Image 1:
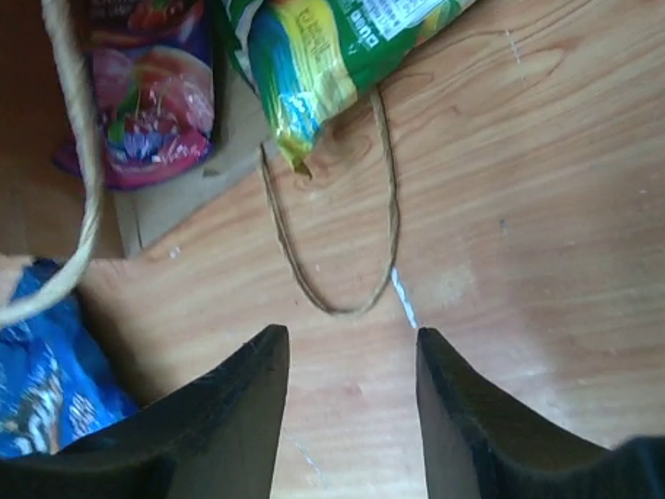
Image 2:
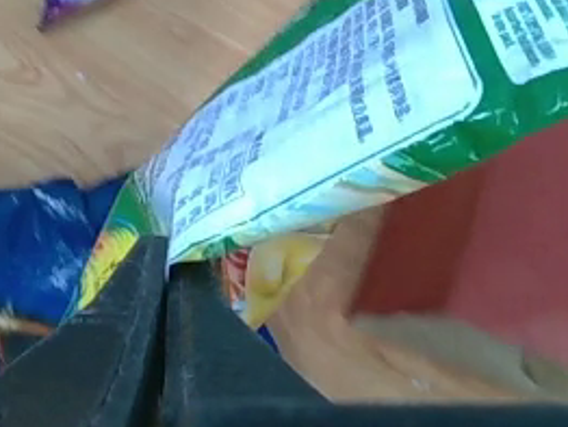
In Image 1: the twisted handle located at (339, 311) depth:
0.249 metres
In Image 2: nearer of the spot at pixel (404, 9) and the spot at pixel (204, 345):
the spot at pixel (204, 345)
